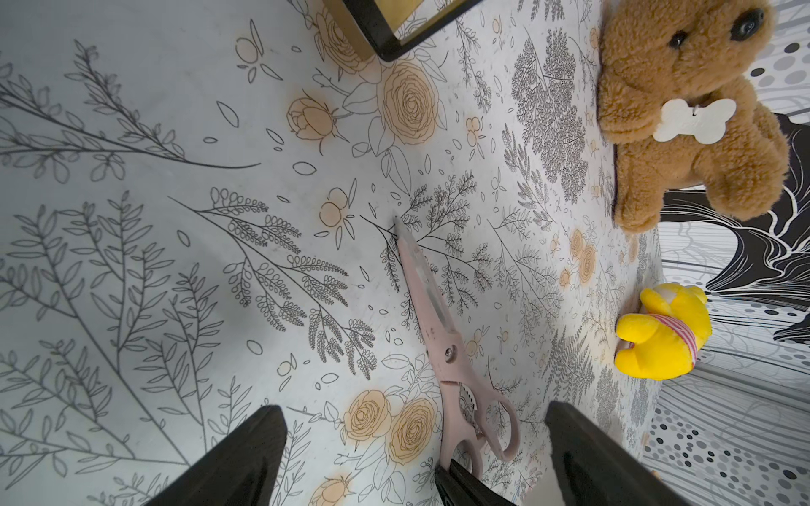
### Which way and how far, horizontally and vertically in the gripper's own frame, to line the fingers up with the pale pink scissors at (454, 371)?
2.9 cm right and 6.1 cm down

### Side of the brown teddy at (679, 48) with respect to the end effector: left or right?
Right

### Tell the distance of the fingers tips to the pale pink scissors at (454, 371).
About 10.0 cm

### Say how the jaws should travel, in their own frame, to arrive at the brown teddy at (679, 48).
22.7 cm right, 12.5 cm up and 22.5 cm forward

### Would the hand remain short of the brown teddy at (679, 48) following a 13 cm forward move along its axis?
Yep

